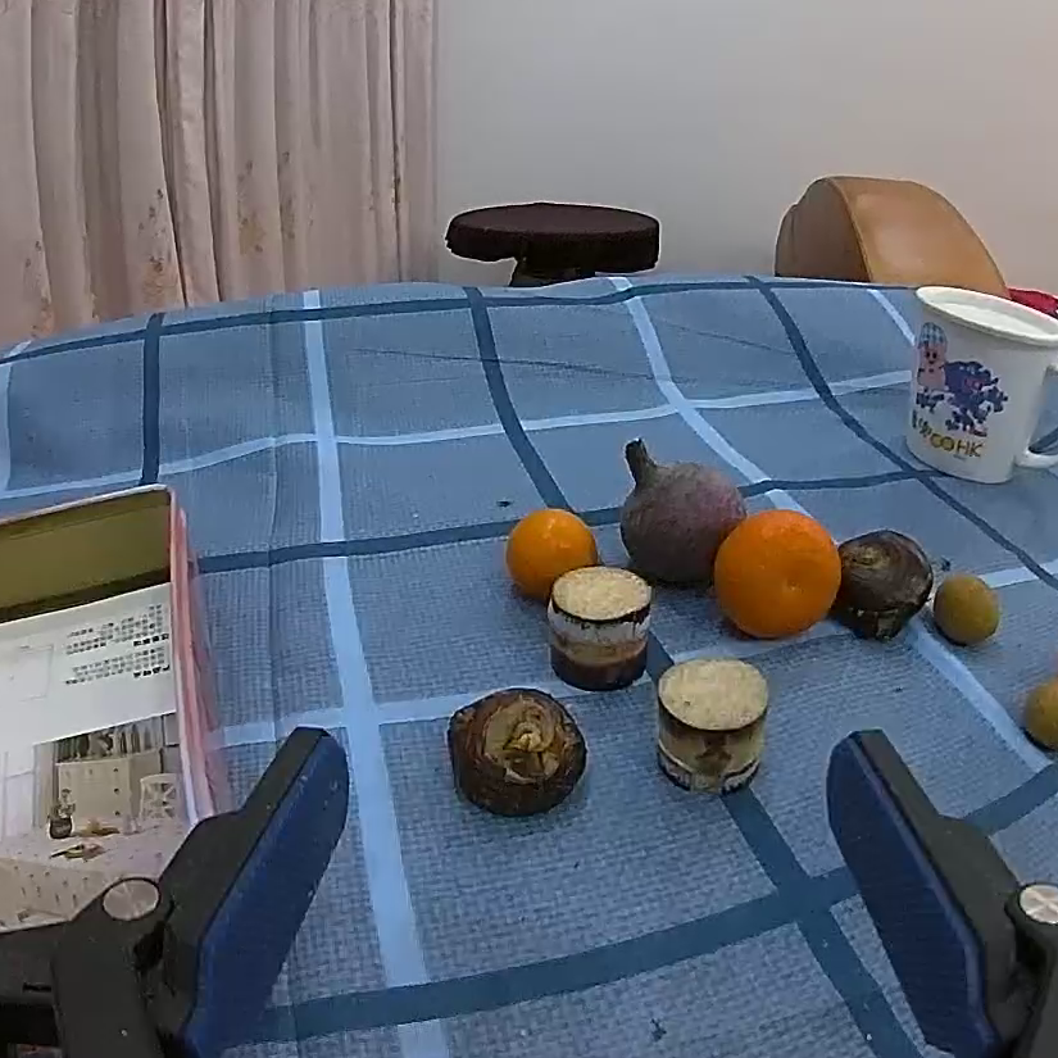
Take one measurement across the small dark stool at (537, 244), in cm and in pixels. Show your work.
Actual size ≈ 59.6 cm
Endpoints: (446, 244), (659, 244)
Size in pixels = 659 - 446 = 213 px
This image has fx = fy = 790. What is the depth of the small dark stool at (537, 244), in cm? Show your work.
Distance from the camera = focal length × actual size / size in pixels = 790 × 59.6 / 213 = 221.1 cm
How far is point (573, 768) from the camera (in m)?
0.217
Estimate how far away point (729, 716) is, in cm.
21.4
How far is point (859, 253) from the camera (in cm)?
134.3
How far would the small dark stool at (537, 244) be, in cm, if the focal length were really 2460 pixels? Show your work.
Distance from the camera = focal length × actual size / size in pixels = 2460 × 59.6 / 213 = 688.3 cm
